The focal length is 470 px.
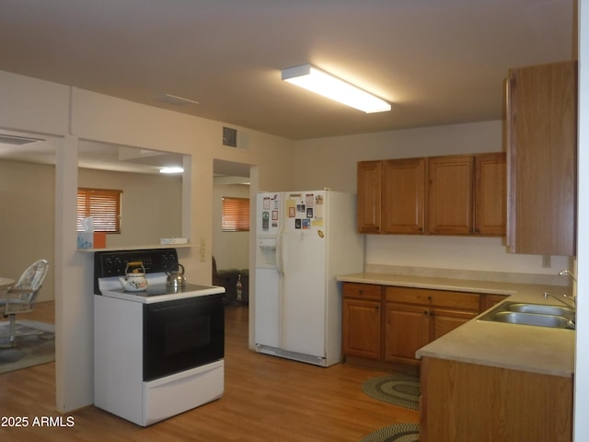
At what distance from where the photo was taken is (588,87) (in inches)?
57.3

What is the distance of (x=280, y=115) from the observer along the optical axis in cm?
439

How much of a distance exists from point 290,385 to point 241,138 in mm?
2512

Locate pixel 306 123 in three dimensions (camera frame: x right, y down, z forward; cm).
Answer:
(12, -99, 478)

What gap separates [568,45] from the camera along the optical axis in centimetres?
264

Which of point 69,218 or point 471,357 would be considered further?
point 69,218

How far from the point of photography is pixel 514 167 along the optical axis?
76.6 inches

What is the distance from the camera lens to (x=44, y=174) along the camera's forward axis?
26.2ft

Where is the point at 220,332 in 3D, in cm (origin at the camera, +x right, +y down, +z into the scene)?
(-60, 90, 378)

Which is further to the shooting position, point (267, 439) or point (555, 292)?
point (555, 292)

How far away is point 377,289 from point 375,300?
111 millimetres

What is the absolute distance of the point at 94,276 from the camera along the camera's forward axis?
364 centimetres

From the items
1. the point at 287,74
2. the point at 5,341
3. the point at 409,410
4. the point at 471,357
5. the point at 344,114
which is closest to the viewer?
the point at 471,357

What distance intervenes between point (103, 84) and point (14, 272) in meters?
5.62

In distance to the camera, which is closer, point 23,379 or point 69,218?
point 69,218

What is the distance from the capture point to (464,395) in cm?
203

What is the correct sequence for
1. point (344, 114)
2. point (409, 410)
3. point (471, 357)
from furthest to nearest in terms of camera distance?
point (344, 114) > point (409, 410) > point (471, 357)

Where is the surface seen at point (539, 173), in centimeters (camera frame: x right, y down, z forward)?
(99, -19, 190)

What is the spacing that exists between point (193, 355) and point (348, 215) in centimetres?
218

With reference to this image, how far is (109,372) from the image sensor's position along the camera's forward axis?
349cm

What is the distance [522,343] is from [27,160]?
25.0ft

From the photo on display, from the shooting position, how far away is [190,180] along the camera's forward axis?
437 centimetres

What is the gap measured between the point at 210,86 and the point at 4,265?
5.98 meters
